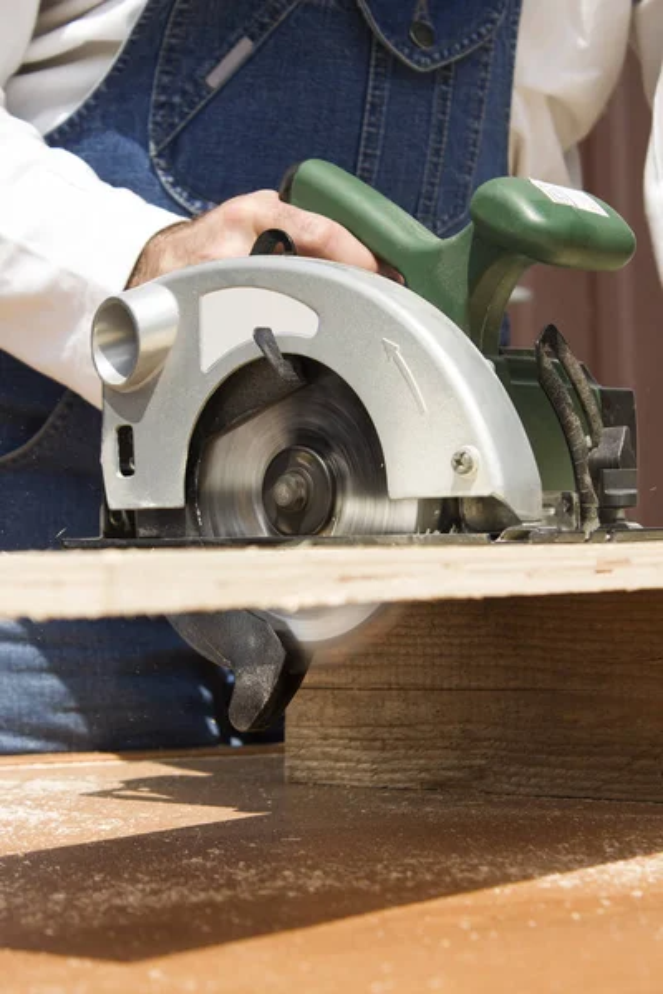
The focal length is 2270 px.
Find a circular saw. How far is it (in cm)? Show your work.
Position in the image: (357, 405)
Edge pixels: (103, 509), (630, 250)
Size in the image = √((630 − 103)² + (509 − 250)²) = 587 px
Actual size ≈ 31.6 cm
Distance = focal length × actual size ÷ size in the image = 2270 × 31.6 ÷ 587 = 122.2 cm
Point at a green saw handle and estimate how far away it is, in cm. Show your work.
Position in the image: (479, 246)
Edge pixels: (284, 199), (629, 259)
Size in the image = √((629 − 284)² + (259 − 199)²) = 350 px
Actual size ≈ 19.2 cm
Distance = focal length × actual size ÷ size in the image = 2270 × 19.2 ÷ 350 = 124.5 cm
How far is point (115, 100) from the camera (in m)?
1.573
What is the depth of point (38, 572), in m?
0.897
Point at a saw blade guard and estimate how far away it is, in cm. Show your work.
Position in the image: (345, 340)
Edge pixels: (113, 340), (517, 416)
Size in the image = √((517 − 113)² + (416 − 340)²) = 411 px
Actual size ≈ 21.4 cm
Distance = focal length × actual size ÷ size in the image = 2270 × 21.4 ÷ 411 = 118.2 cm
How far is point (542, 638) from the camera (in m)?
1.292
